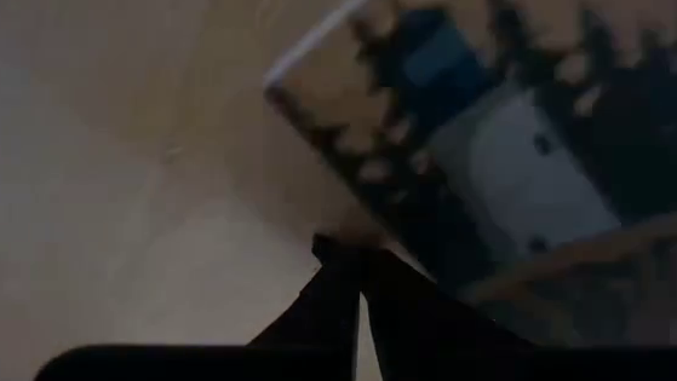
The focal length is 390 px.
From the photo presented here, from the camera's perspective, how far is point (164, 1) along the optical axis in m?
0.08

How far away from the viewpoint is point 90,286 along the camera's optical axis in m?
0.10

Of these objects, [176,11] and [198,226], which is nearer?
[176,11]

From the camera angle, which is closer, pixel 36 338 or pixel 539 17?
pixel 539 17

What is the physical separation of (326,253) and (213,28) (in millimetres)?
60

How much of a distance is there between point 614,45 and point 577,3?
0.01 metres

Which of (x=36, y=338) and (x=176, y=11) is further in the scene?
(x=36, y=338)

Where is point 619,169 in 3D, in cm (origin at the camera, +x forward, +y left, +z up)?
(10.0, -7.0, 0.5)

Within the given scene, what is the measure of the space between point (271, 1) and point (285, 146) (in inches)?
1.21

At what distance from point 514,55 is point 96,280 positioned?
0.384 ft

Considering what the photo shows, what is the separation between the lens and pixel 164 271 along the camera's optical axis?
0.10 meters

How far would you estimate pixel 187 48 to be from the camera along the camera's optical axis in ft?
0.26

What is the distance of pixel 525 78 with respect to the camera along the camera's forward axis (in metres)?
0.09

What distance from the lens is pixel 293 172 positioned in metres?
0.09

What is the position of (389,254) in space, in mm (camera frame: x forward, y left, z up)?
(96, -12, -16)

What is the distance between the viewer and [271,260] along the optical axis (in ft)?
0.34

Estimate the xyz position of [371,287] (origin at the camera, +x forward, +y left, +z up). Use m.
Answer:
(0.091, -0.007, -0.023)

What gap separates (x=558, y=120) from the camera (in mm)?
94

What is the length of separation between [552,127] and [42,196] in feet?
0.40

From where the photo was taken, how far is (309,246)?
0.10 meters

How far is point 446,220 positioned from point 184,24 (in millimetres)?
76
